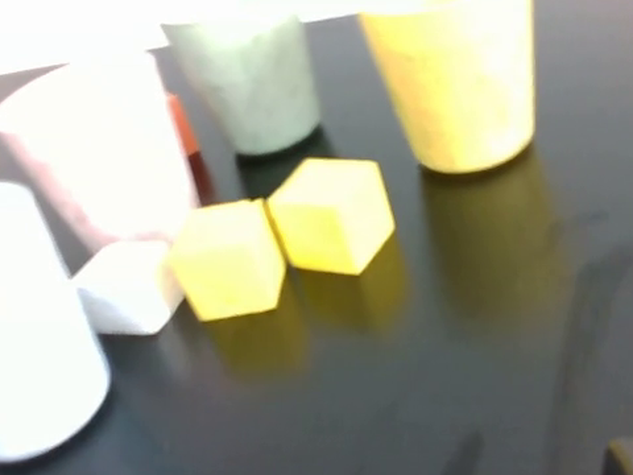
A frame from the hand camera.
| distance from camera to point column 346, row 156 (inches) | 17.3 |
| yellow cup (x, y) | column 456, row 67 |
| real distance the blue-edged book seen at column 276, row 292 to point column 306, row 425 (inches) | not found |
